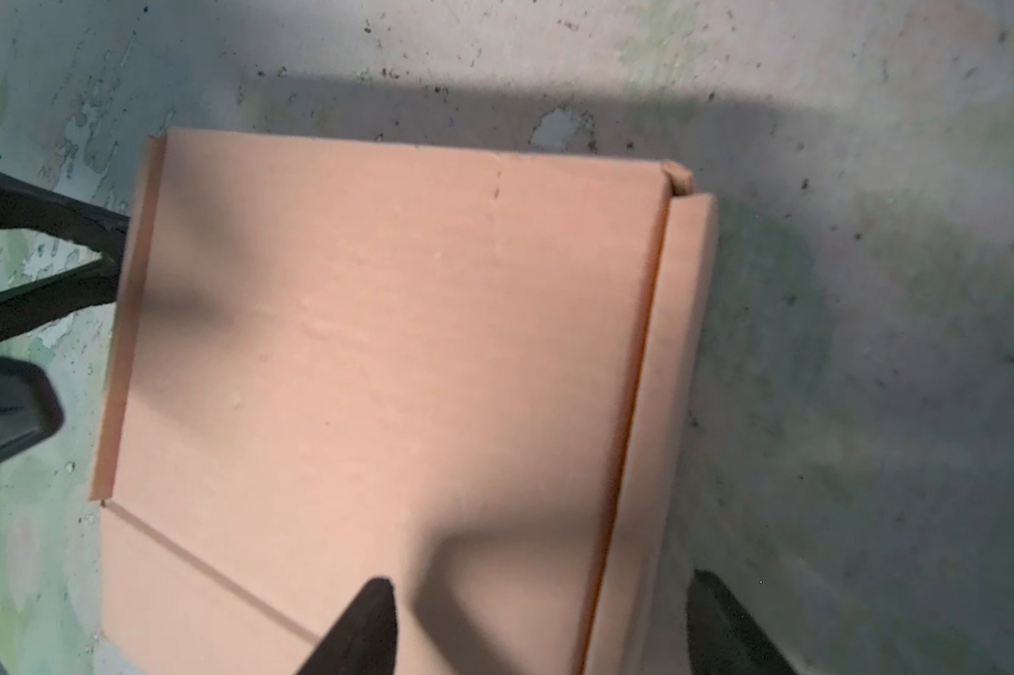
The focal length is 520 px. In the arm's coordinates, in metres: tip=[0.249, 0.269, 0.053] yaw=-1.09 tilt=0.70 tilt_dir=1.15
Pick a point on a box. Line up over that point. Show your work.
Box: at (380, 341)
Where the gripper would land: (528, 603)
Gap right in the image ≈ -0.031 m
Gap up in the image ≈ 0.043 m
Image right, in the arm's axes = (cos(yaw), sin(yaw)) = (cos(-1.09), sin(-1.09)) = (0.462, -0.887)
Image up, in the arm's axes = (-sin(yaw), cos(yaw)) = (0.887, 0.462)
Move = gap right × image right + gap up × image up = -0.031 × (0.462, -0.887) + 0.043 × (0.887, 0.462) = (0.024, 0.047) m
New position = tip + move = (0.249, 0.269) + (0.024, 0.047) = (0.273, 0.316) m
Length of the move = √(0.024² + 0.047²) = 0.053 m
Lined up already (within 0.02 m)? 0.053 ≥ 0.02, so no
